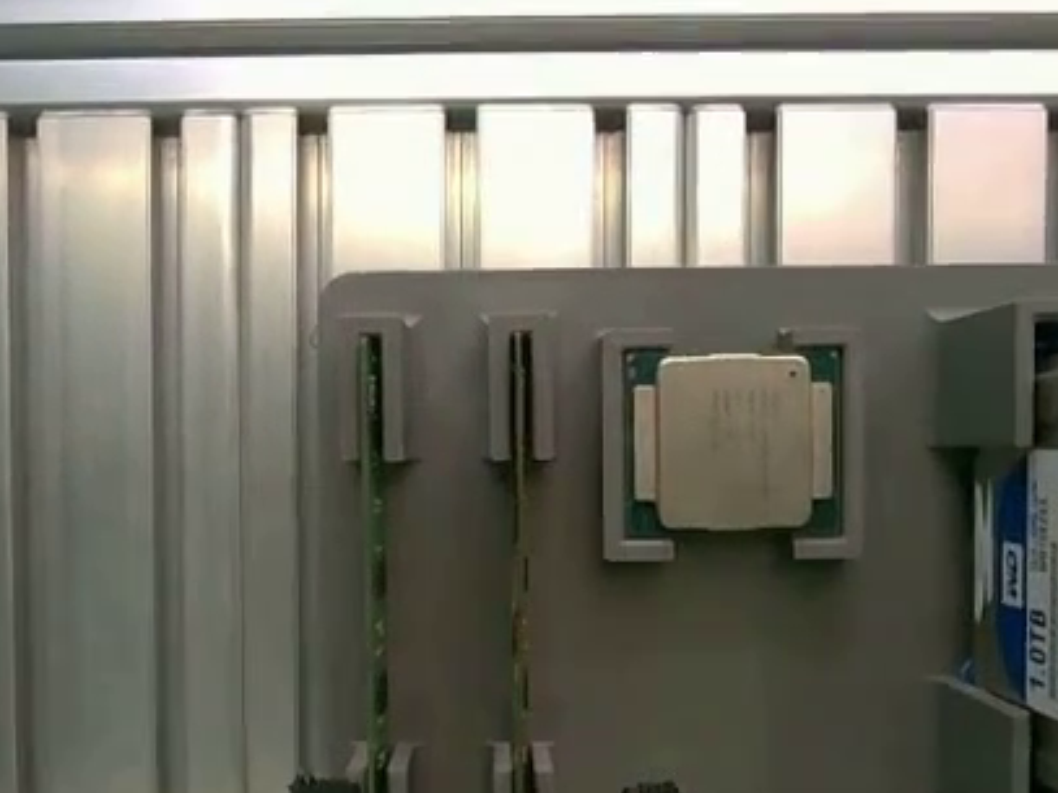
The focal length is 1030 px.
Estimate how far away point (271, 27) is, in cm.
27.4
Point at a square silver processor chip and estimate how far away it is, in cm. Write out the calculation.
Pixel: (736, 412)
Opposite edges: (734, 354), (734, 529)
Size in pixels = 529 - 354 = 175 px
Physical size ≈ 4.3 cm
Depth = focal length * physical size / size in pixels = 1030 * 4.3 / 175 = 25.3 cm
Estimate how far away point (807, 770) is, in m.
0.270
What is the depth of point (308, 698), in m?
0.278
